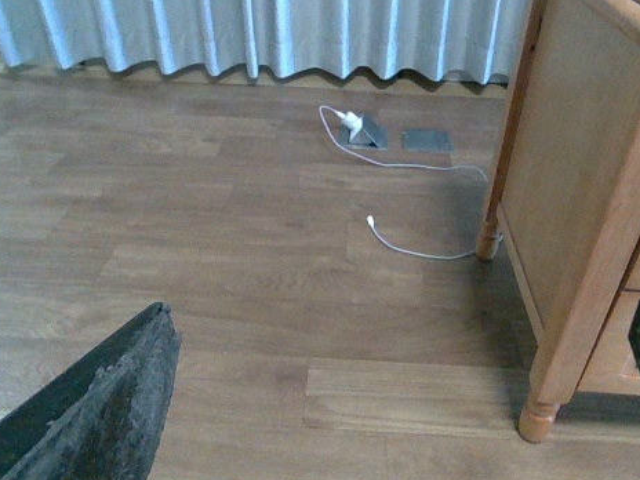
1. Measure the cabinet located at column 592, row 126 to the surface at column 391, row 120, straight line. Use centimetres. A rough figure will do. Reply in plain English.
Close to 100 centimetres.
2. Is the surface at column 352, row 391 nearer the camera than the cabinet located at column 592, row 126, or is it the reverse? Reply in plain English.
The cabinet located at column 592, row 126 is the nearer one.
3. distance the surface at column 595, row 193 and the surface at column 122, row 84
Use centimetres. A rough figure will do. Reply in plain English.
They're about 149 centimetres apart.
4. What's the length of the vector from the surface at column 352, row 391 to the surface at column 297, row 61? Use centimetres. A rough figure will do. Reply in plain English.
approx 117 centimetres
